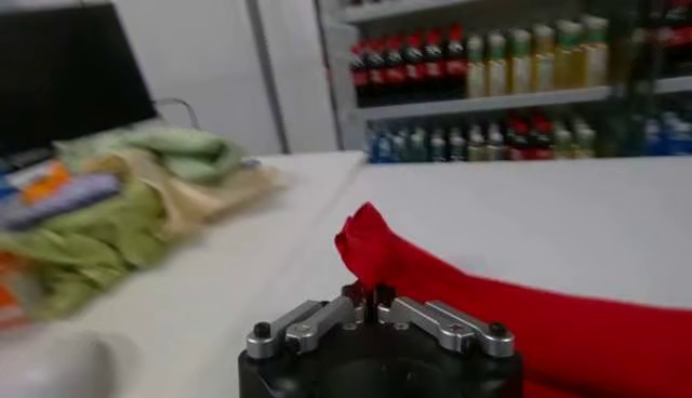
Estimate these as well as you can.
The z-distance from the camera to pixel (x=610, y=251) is 0.35 metres.
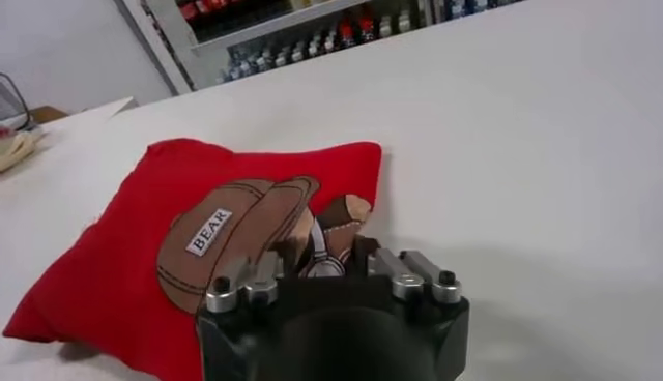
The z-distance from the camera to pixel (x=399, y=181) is 0.27 metres.
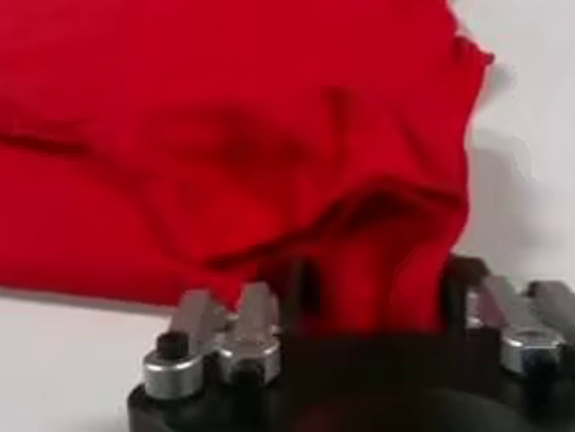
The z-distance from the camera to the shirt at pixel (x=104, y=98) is 0.34 metres.
